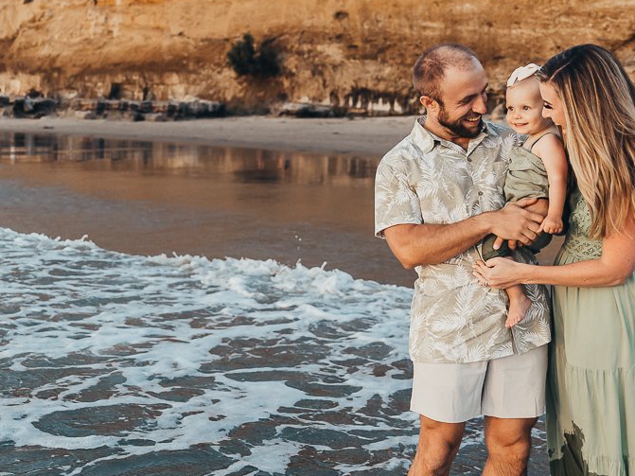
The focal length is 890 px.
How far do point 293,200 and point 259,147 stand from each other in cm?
992

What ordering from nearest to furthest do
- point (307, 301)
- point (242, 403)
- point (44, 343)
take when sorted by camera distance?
point (242, 403) < point (44, 343) < point (307, 301)

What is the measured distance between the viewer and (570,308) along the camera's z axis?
2.99 meters

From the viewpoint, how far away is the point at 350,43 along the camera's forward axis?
96.8ft

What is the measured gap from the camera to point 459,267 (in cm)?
304

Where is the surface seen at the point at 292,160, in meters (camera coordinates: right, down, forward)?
(-0.51, -1.59, 18.27)

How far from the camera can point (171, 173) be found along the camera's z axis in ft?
51.4

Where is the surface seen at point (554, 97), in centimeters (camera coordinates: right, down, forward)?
(76, -45, 291)

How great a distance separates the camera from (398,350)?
19.3 ft

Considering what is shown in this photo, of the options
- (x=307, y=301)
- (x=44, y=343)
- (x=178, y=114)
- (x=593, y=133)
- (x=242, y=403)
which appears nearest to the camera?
(x=593, y=133)

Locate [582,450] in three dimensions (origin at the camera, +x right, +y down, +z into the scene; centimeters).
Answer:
(88, 71, 300)

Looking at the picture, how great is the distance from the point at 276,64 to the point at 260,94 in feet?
3.79

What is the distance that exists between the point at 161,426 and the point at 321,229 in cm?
561

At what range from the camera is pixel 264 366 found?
5.49 meters

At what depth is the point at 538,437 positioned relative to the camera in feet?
14.6

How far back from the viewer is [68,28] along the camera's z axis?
37110 millimetres

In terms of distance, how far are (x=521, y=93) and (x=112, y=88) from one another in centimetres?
3371

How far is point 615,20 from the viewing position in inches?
965

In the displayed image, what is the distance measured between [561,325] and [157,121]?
2767cm

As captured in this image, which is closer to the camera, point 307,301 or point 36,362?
point 36,362

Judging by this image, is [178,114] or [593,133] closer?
[593,133]

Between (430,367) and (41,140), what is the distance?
24.0 m

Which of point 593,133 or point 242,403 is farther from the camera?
point 242,403
